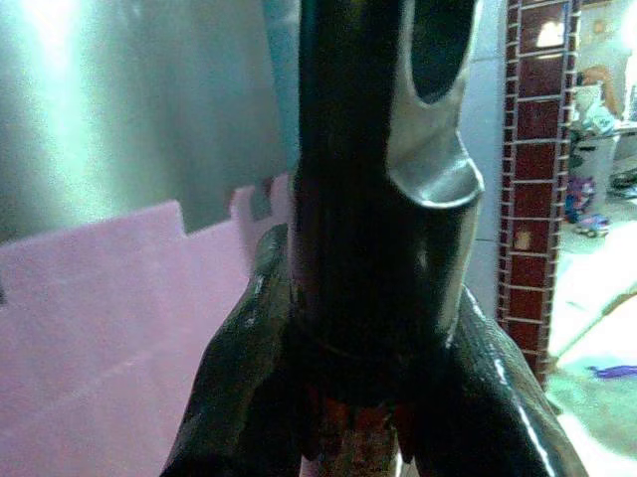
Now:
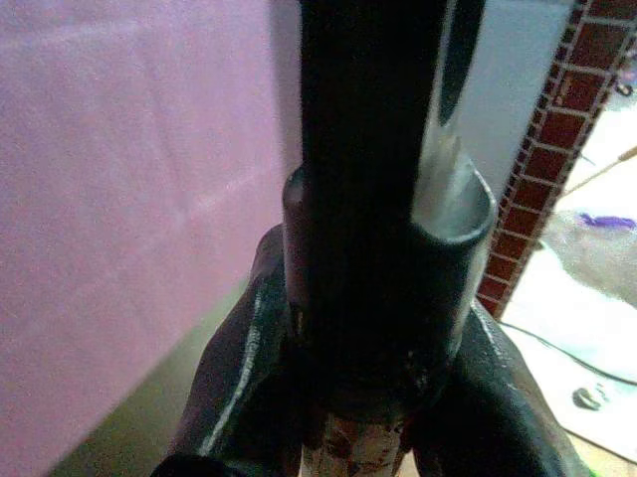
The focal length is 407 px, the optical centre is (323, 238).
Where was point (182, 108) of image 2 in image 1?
[178, 400]
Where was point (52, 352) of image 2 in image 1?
out of view
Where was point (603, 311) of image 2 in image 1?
out of view
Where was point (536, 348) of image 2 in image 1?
out of view
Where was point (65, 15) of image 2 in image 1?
[88, 373]
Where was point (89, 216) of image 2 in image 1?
out of view
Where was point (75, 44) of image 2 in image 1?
[93, 391]
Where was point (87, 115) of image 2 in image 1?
[97, 442]
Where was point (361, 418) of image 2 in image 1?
on the gripper
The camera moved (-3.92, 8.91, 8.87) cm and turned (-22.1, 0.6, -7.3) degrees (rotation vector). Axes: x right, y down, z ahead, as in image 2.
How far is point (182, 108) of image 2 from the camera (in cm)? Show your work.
Same point in image 1: (178, 400)
Lens distortion: small
Without the rotation = (178, 400) rotated by (22.1, -0.6, 7.3) degrees = (174, 217)
Parallax in y = 217 − 108 = 109 px
Pixels from centre = 217 − 238 = -21 px
Depth = (focal length × move down − pixels from centre × move ahead) ÷ parallax = (407 × 8.91 − (-21) × 8.87) ÷ 109 = (3626.37 − (-186.27)) ÷ 109 = 3812.64 ÷ 109 = 35.0 cm
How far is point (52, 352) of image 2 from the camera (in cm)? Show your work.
Same point in image 1: out of view, so can't triangulate
Depth ≈ 30.0 cm
